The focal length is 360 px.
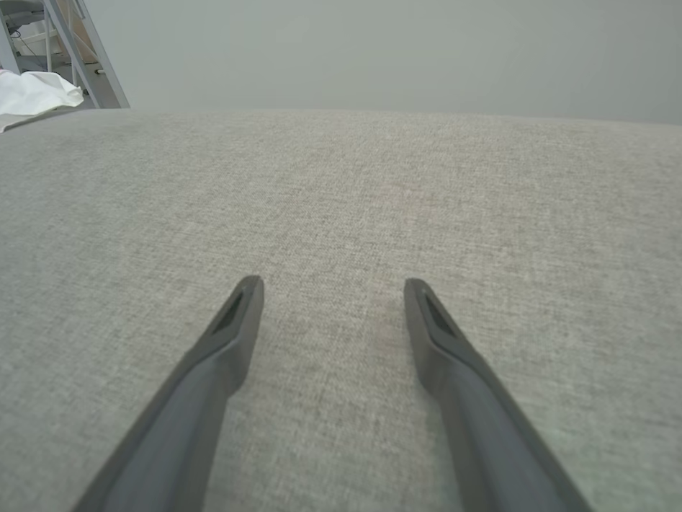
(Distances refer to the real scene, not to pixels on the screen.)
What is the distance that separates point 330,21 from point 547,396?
0.489 meters

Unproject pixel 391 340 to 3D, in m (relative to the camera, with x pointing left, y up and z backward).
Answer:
(-0.015, -0.025, -0.103)

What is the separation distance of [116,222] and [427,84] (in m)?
0.421

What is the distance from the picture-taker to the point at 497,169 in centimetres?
16.9

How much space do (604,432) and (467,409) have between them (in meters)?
0.041

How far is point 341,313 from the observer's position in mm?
111

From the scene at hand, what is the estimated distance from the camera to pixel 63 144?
0.788 feet

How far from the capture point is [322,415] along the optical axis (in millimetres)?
89

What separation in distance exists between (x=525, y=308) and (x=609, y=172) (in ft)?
0.330

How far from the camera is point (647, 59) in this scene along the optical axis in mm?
366

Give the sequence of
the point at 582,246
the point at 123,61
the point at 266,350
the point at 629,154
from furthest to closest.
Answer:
1. the point at 123,61
2. the point at 629,154
3. the point at 582,246
4. the point at 266,350

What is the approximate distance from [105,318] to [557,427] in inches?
5.42

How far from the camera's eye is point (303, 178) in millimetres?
173

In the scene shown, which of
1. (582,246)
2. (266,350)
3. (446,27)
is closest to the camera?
(266,350)

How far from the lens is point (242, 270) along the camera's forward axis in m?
0.128

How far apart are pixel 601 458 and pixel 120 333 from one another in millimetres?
136

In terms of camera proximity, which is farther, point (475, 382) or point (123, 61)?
point (123, 61)

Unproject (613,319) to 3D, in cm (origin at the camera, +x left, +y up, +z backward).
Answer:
(-7.8, -1.8, -10.4)

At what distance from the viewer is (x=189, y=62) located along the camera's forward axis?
550mm

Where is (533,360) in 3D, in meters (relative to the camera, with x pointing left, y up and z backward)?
(-0.051, -0.028, -0.096)

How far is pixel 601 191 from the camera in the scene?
151 mm

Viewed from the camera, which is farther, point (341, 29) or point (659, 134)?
point (341, 29)

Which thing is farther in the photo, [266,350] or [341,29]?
[341,29]
